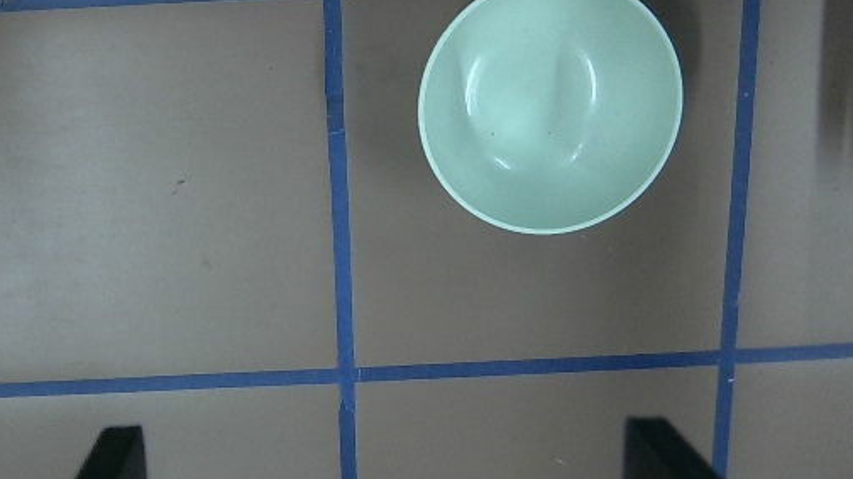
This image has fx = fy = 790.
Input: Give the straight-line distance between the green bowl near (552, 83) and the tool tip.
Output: 327 millimetres
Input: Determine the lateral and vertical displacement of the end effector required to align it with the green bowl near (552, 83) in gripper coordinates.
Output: 118 millimetres to the right, 66 millimetres up
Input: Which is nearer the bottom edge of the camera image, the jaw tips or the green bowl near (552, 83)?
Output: the jaw tips
